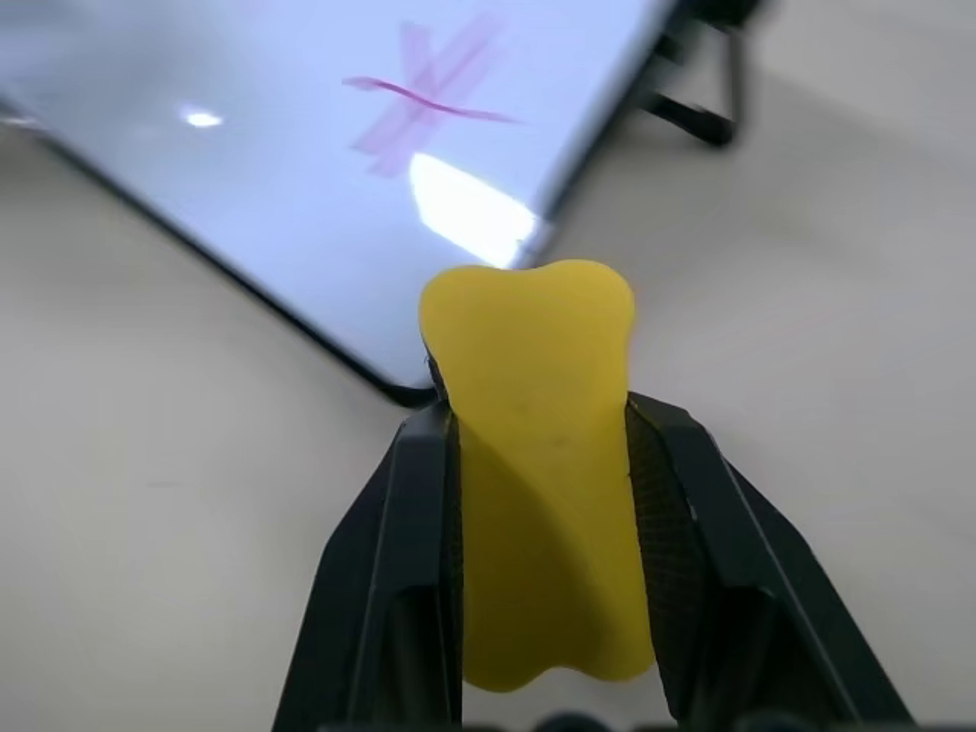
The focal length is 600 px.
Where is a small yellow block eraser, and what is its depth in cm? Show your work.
Location: (536, 504)
Edges: (523, 272), (560, 665)
Size in the image = sqrt((560 - 523)**2 + (665 - 272)**2) = 395 px
Actual size ~ 6.1 cm
Distance = focal length * actual size / size in the image = 600 * 6.1 / 395 = 9.3 cm
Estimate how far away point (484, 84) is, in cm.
15.5
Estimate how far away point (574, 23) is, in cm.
15.0
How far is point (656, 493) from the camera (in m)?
0.079
